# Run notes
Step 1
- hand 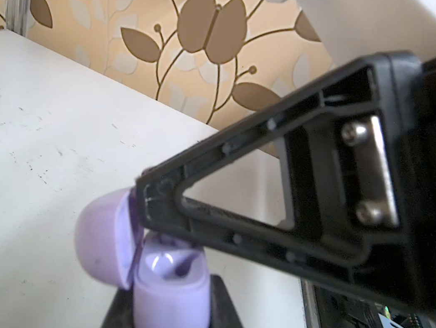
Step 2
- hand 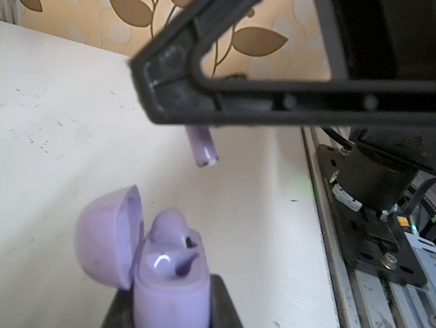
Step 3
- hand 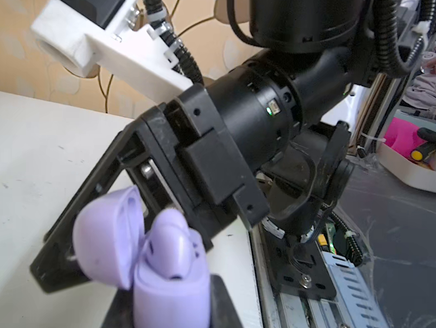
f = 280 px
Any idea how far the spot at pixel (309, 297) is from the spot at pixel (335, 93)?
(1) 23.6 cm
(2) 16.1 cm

(1) 23.6 cm

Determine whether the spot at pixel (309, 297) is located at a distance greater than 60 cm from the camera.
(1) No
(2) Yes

(1) No

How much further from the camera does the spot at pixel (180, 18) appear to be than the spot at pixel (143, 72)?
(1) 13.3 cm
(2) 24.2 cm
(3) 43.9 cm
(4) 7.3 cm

(3) 43.9 cm

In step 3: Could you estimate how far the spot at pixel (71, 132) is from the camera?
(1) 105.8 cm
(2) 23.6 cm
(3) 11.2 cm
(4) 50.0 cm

(4) 50.0 cm

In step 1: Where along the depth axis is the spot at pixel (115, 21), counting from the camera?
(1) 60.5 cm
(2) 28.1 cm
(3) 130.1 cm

(1) 60.5 cm

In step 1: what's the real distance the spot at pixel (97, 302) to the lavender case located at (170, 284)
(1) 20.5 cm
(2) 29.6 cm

(1) 20.5 cm

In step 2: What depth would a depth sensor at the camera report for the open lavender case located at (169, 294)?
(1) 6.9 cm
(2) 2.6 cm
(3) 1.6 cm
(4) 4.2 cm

(1) 6.9 cm

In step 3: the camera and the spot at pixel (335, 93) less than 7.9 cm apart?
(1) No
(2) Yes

(1) No

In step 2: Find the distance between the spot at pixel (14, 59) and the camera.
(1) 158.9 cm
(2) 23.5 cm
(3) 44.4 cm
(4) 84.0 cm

(3) 44.4 cm

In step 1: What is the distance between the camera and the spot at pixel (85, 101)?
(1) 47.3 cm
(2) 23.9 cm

(1) 47.3 cm

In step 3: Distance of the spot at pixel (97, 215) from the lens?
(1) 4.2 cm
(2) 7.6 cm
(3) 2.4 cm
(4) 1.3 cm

(2) 7.6 cm

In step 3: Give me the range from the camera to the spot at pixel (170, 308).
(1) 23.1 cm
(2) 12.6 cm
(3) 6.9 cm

(3) 6.9 cm

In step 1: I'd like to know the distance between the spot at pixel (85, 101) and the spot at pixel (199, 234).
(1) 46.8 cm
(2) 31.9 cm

(1) 46.8 cm

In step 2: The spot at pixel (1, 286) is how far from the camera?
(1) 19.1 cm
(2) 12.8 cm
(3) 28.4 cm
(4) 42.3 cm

(1) 19.1 cm

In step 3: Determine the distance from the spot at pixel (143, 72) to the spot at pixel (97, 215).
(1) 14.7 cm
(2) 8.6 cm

(2) 8.6 cm

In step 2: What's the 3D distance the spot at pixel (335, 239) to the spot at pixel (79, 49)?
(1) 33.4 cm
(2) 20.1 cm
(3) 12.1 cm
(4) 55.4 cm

(4) 55.4 cm

